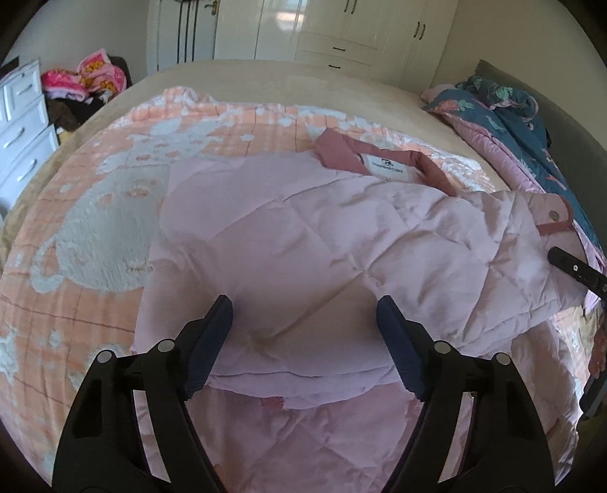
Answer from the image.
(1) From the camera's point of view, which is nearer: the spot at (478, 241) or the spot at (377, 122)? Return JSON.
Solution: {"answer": "spot at (478, 241)"}
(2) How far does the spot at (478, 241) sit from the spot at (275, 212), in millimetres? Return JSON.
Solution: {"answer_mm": 170}
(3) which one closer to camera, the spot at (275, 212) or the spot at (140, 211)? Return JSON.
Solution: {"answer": "spot at (275, 212)"}
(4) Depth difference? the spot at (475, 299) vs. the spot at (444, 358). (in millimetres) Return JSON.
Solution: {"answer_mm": 64}
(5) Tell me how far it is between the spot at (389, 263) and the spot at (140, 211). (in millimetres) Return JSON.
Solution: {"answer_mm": 254}
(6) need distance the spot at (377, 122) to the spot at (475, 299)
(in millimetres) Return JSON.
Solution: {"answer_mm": 571}
